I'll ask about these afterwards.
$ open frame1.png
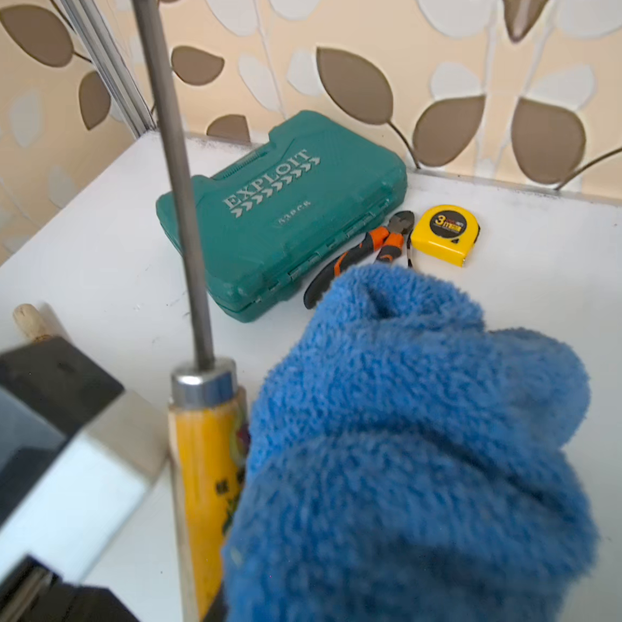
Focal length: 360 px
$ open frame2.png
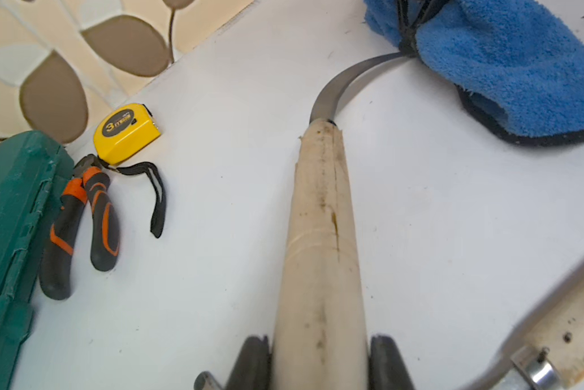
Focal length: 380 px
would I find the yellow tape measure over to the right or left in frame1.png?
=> right
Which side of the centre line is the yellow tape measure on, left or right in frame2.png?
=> left
